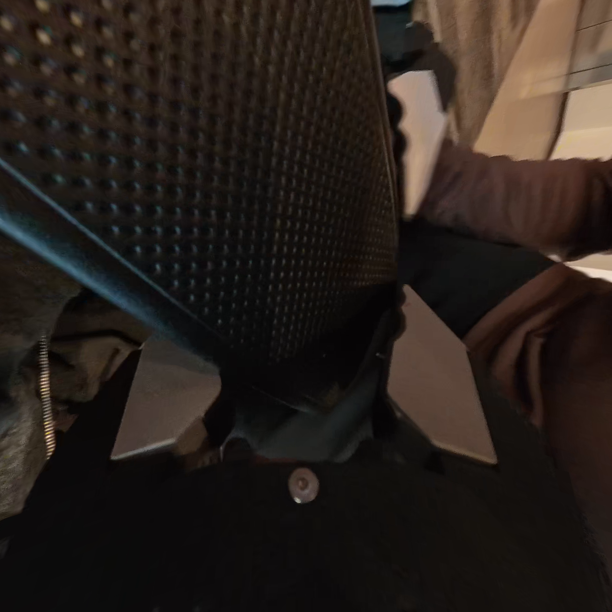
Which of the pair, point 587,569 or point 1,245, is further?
point 1,245

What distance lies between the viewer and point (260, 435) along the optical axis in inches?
9.21

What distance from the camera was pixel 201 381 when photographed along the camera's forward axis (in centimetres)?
7.5

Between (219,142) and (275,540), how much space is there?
75 millimetres

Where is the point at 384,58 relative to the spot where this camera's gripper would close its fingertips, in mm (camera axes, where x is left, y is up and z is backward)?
(-47, 133, -1)

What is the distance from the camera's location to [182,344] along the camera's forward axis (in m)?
0.064

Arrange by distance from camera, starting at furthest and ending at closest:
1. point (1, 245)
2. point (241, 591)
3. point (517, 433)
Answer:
point (1, 245)
point (517, 433)
point (241, 591)

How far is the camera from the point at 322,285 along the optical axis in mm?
89

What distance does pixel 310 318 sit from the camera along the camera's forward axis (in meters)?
0.091

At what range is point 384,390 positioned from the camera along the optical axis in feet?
0.240

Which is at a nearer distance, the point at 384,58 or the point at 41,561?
the point at 41,561

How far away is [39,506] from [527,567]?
3.49 inches

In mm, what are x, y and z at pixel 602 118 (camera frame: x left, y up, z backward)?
(-4288, 2712, -3712)

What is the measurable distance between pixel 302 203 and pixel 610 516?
0.774 ft

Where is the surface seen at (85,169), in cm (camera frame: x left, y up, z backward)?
(3.5, 2.2, -4.1)

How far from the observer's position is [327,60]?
0.064 meters

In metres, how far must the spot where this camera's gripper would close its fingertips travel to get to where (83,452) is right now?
0.117

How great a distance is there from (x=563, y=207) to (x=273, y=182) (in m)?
0.290

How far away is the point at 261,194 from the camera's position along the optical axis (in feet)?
0.208

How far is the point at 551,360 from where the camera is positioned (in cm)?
19.0

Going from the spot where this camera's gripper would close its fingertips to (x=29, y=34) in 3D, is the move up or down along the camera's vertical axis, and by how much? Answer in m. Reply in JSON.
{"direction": "up", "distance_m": 0.021}

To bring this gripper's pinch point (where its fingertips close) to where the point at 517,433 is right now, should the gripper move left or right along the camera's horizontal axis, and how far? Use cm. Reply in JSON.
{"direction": "right", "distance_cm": 5.2}

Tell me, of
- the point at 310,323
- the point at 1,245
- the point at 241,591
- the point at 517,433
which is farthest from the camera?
the point at 1,245

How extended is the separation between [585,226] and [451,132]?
187.6 centimetres

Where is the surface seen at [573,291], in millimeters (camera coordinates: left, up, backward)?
(-215, 12, -206)

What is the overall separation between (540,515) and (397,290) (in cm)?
8.6

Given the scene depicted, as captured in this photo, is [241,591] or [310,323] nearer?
[241,591]
